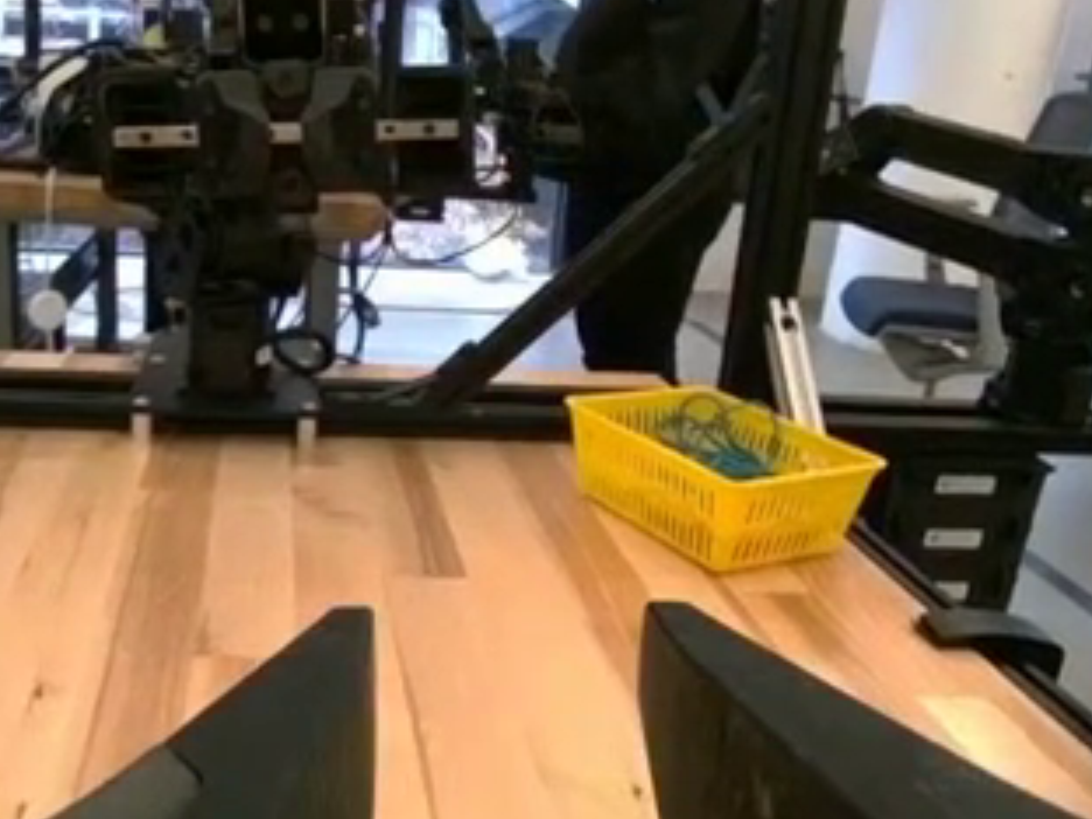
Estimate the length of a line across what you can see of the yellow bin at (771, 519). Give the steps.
Real span ≈ 16.5 cm
Edges: (573, 416), (845, 535)
Span in pixels = sqrt((845 - 573)^2 + (535 - 416)^2) = 297 px
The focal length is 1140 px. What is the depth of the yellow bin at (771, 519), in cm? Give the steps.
Distance from the camera = focal length * real span / span in pixels = 1140 * 16.5 / 297 = 63.3 cm
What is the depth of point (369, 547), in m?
0.600
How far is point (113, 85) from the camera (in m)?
0.563
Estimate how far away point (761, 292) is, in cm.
76.1
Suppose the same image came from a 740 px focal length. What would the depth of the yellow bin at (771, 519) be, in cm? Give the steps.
Distance from the camera = focal length * real span / span in pixels = 740 * 16.5 / 297 = 41.1 cm
